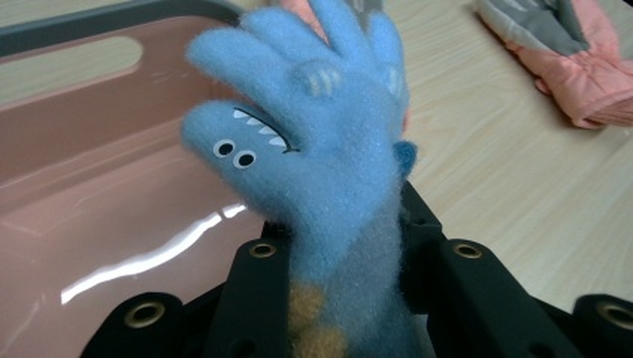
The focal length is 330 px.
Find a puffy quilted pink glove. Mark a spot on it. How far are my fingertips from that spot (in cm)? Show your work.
Where the fingertips would meet: at (344, 200), depth ≈ 11.4 cm
Puffy quilted pink glove: at (559, 33), depth ≈ 31.6 cm
Forward = object depth - fingertip depth = 31.6 - 11.4 = 20.2 cm
Right of the fingertips ≈ 22.9 cm
Down from the fingertips ≈ -15.1 cm
Total distance = sqrt(forward^2 + right^2 + down^2) = sqrt(20.2^2 + 22.9^2 + (-15.1)^2) = 34.1 cm
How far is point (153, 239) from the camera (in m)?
0.199
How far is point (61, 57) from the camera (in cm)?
24.8
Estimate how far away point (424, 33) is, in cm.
34.1
